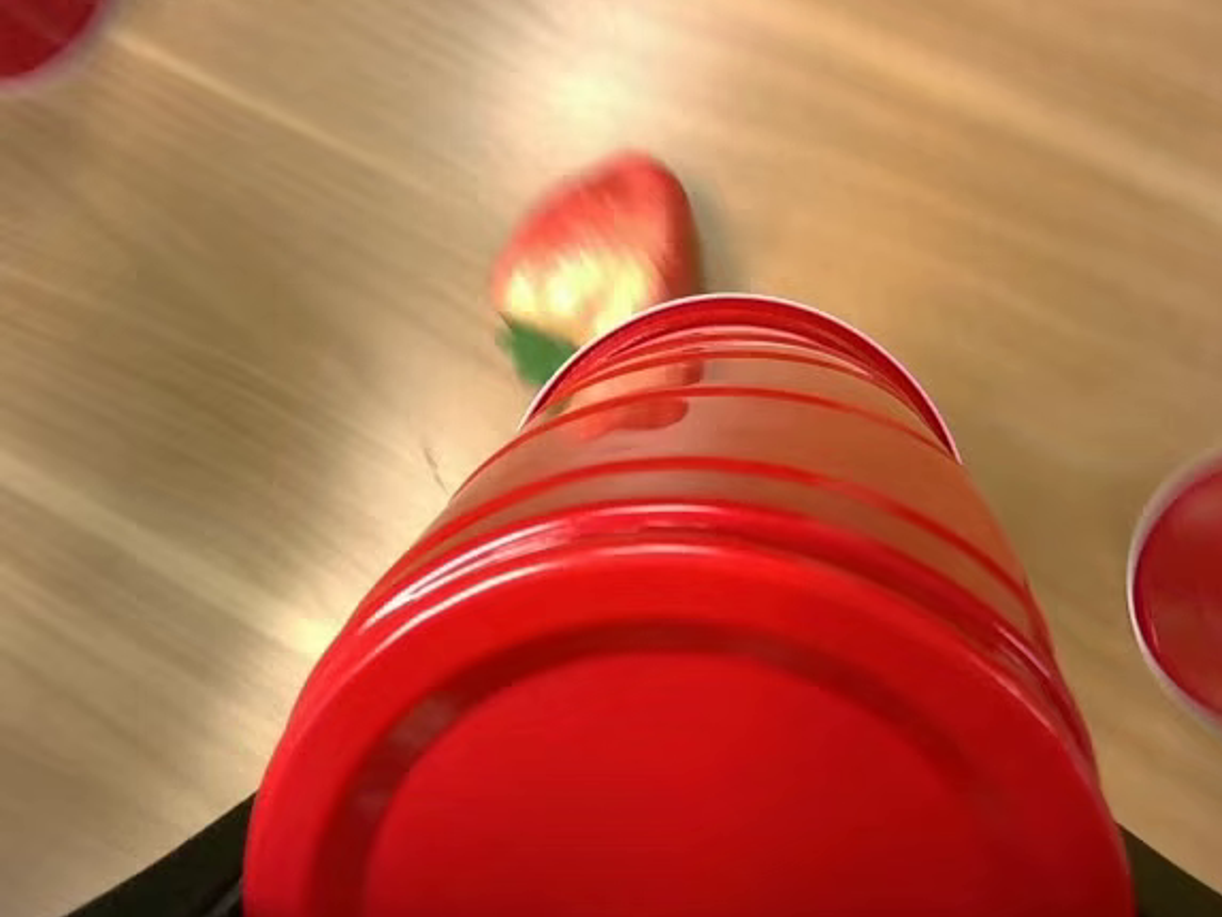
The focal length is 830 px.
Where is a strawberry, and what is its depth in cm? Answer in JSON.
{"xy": [598, 252], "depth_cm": 24.2}
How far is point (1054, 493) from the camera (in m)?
0.276
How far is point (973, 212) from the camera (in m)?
0.283
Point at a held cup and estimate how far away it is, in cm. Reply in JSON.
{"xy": [702, 726], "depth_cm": 5.2}
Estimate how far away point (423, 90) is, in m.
0.301
